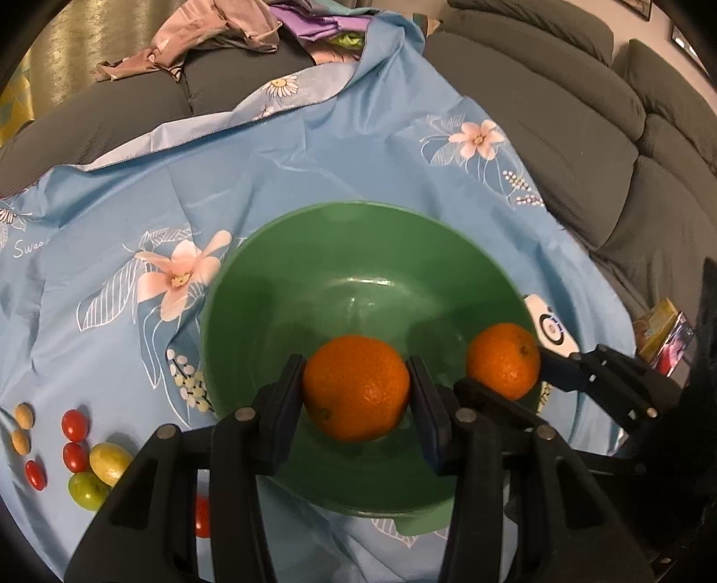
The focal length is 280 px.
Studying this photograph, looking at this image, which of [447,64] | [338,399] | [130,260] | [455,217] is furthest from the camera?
[447,64]

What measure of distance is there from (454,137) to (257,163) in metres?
0.393

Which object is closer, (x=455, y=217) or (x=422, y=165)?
(x=455, y=217)

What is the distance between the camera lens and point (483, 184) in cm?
44.1

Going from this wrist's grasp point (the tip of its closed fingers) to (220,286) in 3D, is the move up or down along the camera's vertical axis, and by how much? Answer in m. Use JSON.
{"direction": "up", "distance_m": 0.038}

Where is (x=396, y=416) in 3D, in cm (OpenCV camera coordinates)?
(1.4, 4.6, 9.5)

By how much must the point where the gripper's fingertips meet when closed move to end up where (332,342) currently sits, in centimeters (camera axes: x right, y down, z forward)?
(-1.1, -1.5, -2.3)

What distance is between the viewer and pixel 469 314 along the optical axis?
217mm

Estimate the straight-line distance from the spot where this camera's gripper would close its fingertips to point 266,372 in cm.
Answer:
8.7

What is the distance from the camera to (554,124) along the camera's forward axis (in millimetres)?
427

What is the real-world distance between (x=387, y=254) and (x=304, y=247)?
0.236ft

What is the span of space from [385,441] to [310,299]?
0.405 ft

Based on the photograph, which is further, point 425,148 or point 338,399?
point 425,148

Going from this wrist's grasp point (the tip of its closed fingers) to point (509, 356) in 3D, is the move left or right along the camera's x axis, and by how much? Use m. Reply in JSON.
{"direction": "right", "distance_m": 0.071}

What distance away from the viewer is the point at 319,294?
8.88 inches

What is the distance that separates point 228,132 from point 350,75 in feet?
0.846

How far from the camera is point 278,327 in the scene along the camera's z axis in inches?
7.99

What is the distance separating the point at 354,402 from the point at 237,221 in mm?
232

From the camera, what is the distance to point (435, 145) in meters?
0.476

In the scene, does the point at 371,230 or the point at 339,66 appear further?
the point at 339,66

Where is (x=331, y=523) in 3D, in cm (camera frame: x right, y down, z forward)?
(-1.8, 14.9, 13.1)

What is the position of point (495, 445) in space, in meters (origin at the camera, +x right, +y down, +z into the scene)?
(0.037, 0.042, 0.060)

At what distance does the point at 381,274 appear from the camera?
0.798 ft

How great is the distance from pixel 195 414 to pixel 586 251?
0.759 metres

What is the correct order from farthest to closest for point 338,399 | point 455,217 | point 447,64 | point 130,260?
point 447,64, point 455,217, point 130,260, point 338,399

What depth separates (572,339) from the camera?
251 mm

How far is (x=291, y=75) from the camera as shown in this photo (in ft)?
1.223
